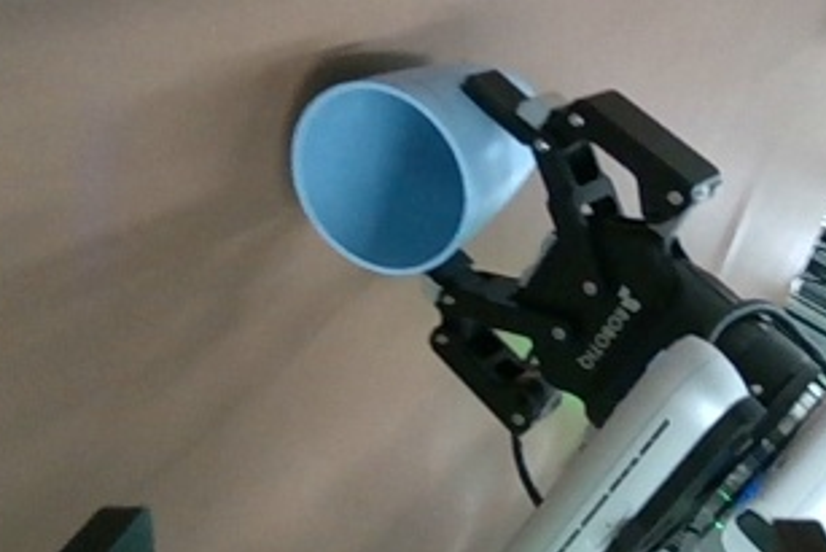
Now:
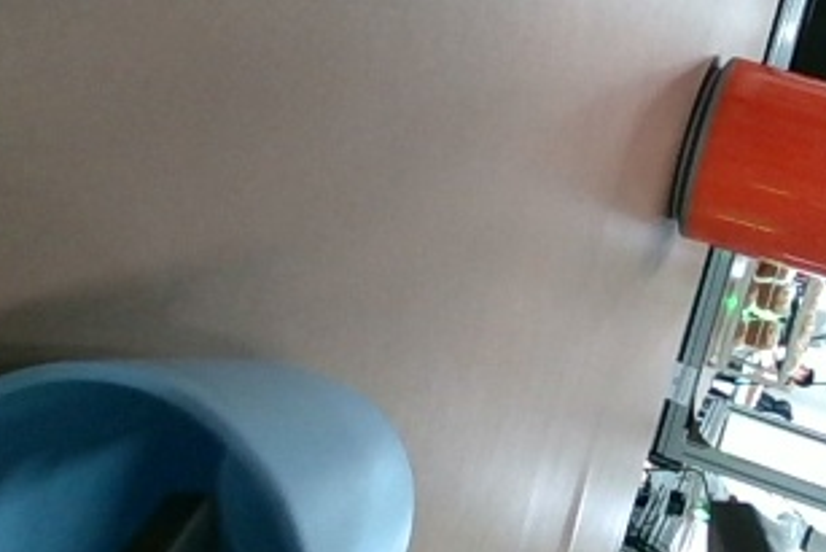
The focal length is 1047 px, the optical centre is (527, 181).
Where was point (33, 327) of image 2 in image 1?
[352, 20]
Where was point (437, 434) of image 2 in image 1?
hidden
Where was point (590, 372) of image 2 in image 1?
[754, 111]
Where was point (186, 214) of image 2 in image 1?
out of view
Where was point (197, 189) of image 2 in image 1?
out of view
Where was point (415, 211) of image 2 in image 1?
out of view
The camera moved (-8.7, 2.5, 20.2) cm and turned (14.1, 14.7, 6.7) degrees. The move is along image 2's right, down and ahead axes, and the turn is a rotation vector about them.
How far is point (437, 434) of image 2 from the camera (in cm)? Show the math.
Same point in image 1: hidden, so can't triangulate
Depth ≈ 46.2 cm
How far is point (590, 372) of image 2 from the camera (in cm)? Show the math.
Same point in image 1: (754, 111)
Lens distortion: small
With the camera's turn undone = (754, 111) rotated by (-14.1, -14.7, -6.7) degrees = (488, 360)
Shift in x = 488 − 590 = -102 px
Pixels from centre = 488 − 527 = -39 px
Depth = (focal length × move right − pixels from centre × move ahead) ÷ shift = (1047 × (-8.7) − (-39) × 20.2) ÷ (-102) = (-9108.9 − (-787.8)) ÷ (-102) = -8321.1 ÷ (-102) = 81.6 cm
